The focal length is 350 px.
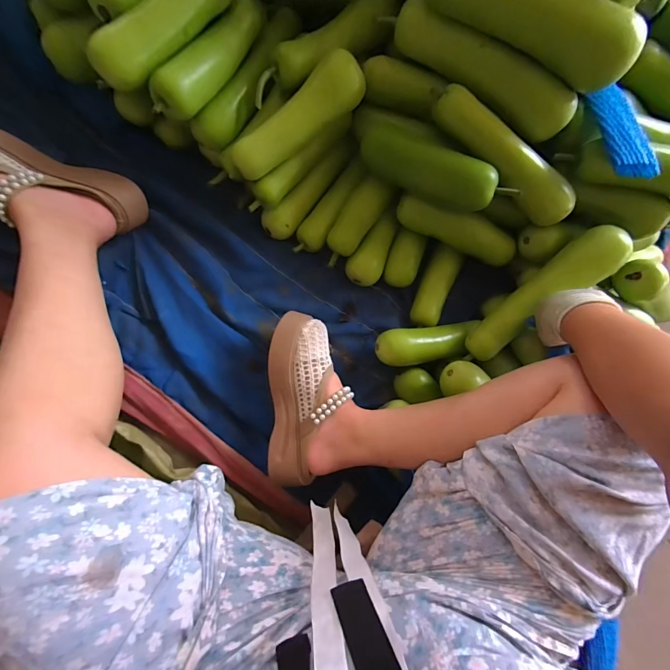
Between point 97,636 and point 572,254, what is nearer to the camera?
point 97,636

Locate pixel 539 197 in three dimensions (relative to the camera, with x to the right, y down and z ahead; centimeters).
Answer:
(28.4, -19.1, 48.1)

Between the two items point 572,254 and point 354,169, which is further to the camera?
point 354,169

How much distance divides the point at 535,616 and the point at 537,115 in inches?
22.24

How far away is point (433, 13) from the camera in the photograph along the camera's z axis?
0.425 meters

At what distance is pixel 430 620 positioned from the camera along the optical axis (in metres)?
0.294

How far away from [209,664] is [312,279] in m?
0.488

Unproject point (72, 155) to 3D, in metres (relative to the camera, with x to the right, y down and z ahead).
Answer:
(-0.410, -0.280, 0.543)

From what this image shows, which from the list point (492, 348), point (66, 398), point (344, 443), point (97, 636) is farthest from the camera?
point (492, 348)

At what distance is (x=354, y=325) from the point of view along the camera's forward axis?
0.607 metres

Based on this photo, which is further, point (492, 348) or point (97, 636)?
point (492, 348)

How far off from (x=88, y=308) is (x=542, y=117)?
625mm

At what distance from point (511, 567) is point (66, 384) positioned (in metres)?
0.468

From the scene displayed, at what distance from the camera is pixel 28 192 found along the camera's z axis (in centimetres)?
44.1

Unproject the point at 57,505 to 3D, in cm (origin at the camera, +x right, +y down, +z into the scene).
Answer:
(-22.3, 13.7, 27.9)

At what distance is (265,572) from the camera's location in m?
0.350

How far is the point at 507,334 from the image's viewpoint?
530 millimetres

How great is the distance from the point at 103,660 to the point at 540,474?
0.389m

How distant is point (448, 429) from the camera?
0.414 meters

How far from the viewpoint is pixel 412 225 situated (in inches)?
22.09

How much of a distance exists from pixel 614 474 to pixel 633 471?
0.048 ft

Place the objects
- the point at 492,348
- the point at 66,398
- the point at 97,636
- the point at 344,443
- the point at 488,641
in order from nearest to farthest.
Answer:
the point at 97,636
the point at 488,641
the point at 66,398
the point at 344,443
the point at 492,348

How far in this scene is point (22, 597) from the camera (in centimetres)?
25.2
